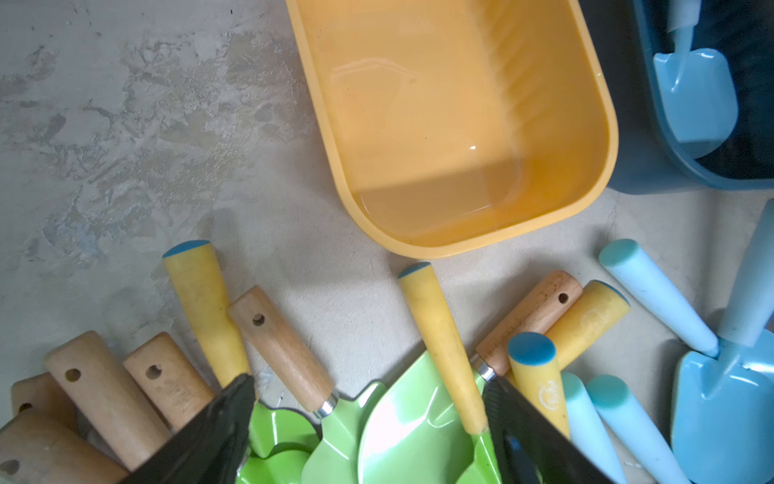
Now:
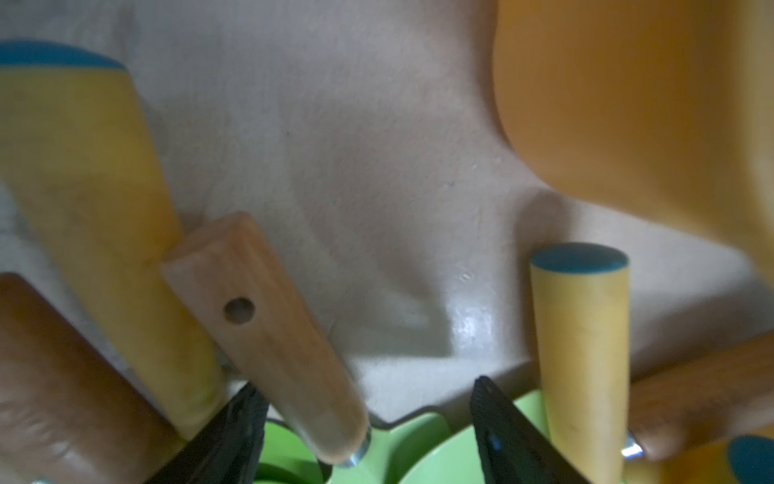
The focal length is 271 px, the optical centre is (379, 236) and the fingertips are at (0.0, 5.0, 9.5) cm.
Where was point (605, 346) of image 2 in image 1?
[432, 305]
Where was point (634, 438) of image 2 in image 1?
[485, 362]
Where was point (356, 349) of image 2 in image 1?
[325, 350]
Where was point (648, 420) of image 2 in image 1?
[488, 349]
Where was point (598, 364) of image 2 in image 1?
[433, 315]
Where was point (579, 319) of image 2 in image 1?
[416, 295]
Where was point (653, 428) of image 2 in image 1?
[491, 353]
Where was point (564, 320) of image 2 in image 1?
[412, 298]
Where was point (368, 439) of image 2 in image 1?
[335, 399]
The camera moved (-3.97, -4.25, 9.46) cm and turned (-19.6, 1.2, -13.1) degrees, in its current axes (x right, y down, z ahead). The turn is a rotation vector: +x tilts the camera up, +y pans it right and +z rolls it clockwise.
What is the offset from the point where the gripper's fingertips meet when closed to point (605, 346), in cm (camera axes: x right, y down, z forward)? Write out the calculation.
Match in image 1: (432, 305)
Lens distortion: small
Corrected for the turn = (432, 305) rotated by (19.6, -1.2, 13.1) degrees = (418, 221)
Shift in x = 418 - 605 = -187 px
Pixels from centre = 418 - 379 = 39 px
Depth = (focal length * move right - pixels from centre * move ahead) / shift = (271 * (-3.97) - 39 * 9.46) / (-187) = (-1075.87 - 368.94) / (-187) = -1444.81 / (-187) = 7.7 cm
Right of the camera ≈ 6.5 cm
Down from the camera ≈ 2.9 cm
From the fingertips = (right, down, depth) - fingertips = (6.5, 2.9, 7.7) - (0.0, 5.0, 9.5) = (6.5, -2.1, -1.8) cm
Between the fingers? no
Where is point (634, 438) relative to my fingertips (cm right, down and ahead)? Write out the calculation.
Match in image 1: (485, 362)
Lens distortion: small
Corrected for the turn = (485, 362) rotated by (19.6, -1.2, 13.1) degrees = (450, 279)
Shift in x = 450 - 634 = -184 px
Pixels from centre = 450 - 379 = 71 px
Depth = (focal length * move right - pixels from centre * move ahead) / shift = (271 * (-3.97) - 71 * 9.46) / (-184) = (-1075.87 - 671.66) / (-184) = -1747.53 / (-184) = 9.5 cm
Right of the camera ≈ 9.0 cm
Down from the camera ≈ 6.6 cm
From the fingertips = (right, down, depth) - fingertips = (9.0, 6.6, 9.5) - (0.0, 5.0, 9.5) = (9.0, 1.6, 0.0) cm
Between the fingers? no
